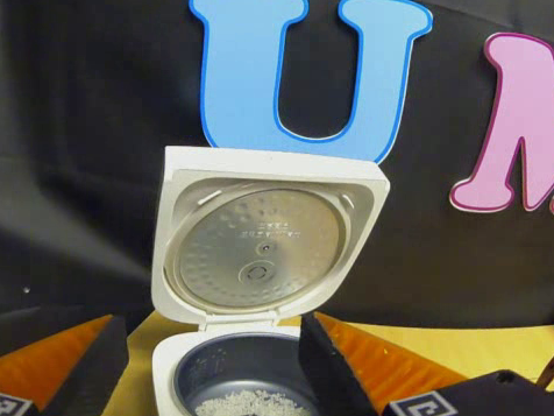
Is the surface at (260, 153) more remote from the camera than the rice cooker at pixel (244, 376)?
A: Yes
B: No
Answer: B: No
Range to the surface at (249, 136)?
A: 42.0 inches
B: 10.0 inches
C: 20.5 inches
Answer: C: 20.5 inches
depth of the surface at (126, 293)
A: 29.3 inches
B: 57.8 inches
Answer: A: 29.3 inches
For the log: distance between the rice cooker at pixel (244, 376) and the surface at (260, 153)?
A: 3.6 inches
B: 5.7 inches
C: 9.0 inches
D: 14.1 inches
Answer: D: 14.1 inches
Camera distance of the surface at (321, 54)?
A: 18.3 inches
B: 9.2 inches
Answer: A: 18.3 inches
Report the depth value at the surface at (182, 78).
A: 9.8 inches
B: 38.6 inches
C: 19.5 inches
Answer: C: 19.5 inches
